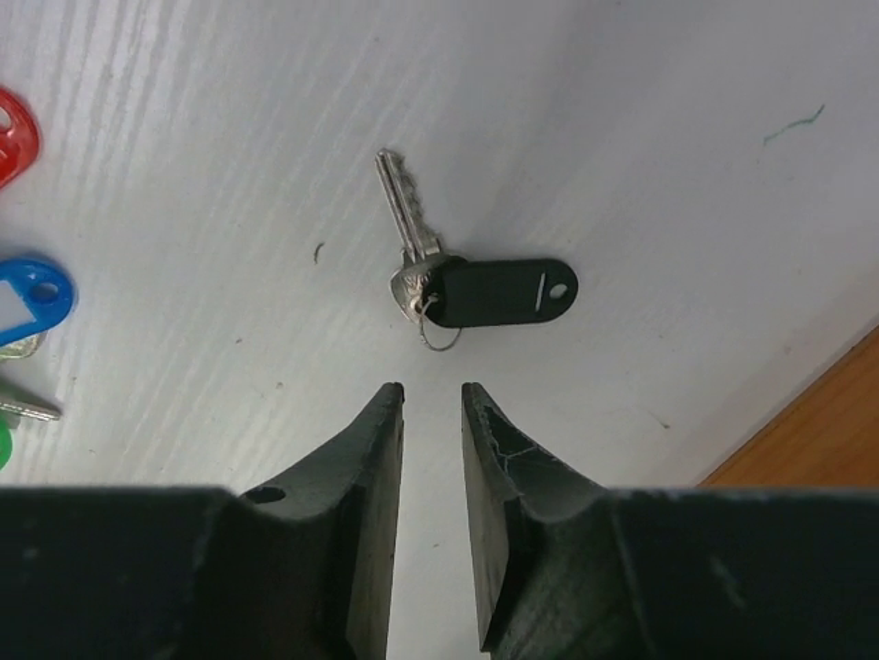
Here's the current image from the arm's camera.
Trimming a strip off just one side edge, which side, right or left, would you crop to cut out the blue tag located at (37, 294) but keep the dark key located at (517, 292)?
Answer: Left.
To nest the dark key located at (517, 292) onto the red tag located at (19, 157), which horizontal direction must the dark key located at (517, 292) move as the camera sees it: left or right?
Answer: Left.
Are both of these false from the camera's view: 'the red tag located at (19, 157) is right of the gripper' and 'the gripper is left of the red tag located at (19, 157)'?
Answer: Yes.
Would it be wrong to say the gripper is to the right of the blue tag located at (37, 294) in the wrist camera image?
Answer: No.
